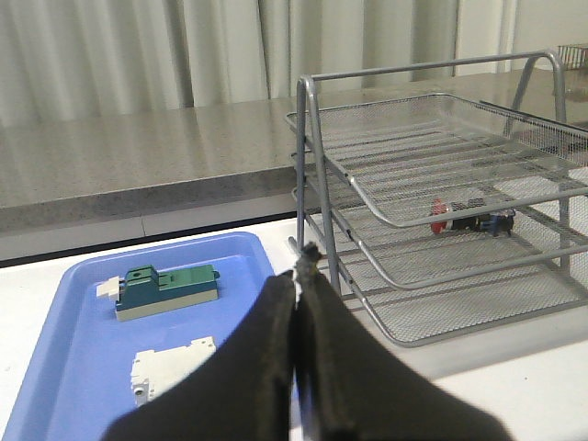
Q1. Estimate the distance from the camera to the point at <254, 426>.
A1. 0.060 m.

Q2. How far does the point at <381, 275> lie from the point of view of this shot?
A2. 0.390 m.

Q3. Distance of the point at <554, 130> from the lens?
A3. 0.495 m.

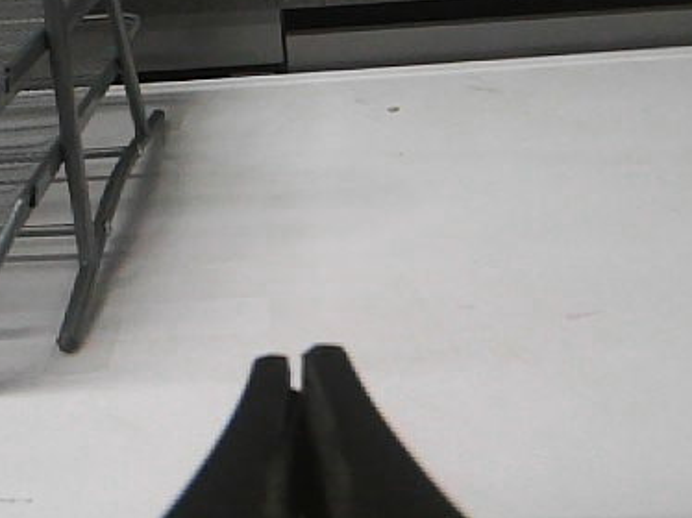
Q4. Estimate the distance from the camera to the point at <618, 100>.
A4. 0.658 m.

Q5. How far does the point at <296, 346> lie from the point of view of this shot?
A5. 0.436 m.

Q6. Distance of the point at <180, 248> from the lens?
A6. 0.518 m.

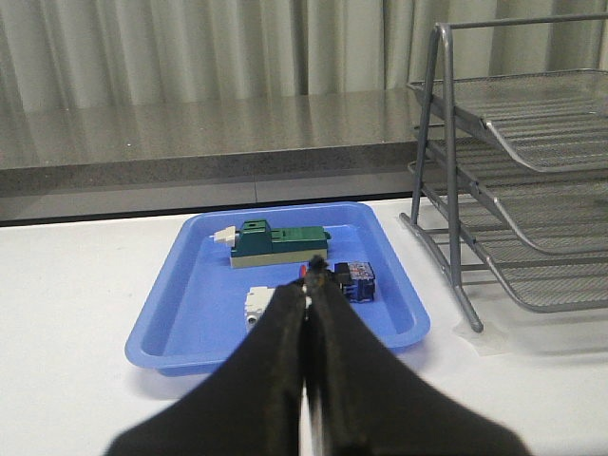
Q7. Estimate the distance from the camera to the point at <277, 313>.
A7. 0.104 m.

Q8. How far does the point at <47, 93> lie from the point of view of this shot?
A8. 1.249 m.

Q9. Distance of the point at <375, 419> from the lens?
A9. 0.064 m.

